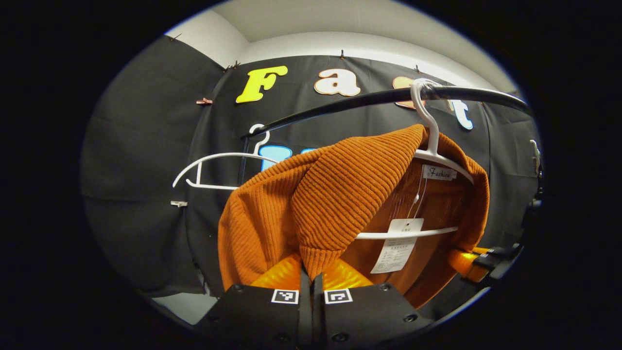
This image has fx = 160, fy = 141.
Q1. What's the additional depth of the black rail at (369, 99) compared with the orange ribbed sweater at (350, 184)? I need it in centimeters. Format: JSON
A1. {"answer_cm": 6.1}

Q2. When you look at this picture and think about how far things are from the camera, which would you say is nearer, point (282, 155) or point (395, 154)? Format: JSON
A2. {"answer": "point (395, 154)"}

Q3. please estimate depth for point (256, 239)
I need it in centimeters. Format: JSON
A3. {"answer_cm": 11.9}

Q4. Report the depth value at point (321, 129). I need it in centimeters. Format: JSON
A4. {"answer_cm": 66.8}

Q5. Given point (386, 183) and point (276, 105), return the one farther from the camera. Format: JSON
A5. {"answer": "point (276, 105)"}

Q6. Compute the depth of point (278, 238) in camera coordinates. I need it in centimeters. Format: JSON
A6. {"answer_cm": 11.8}

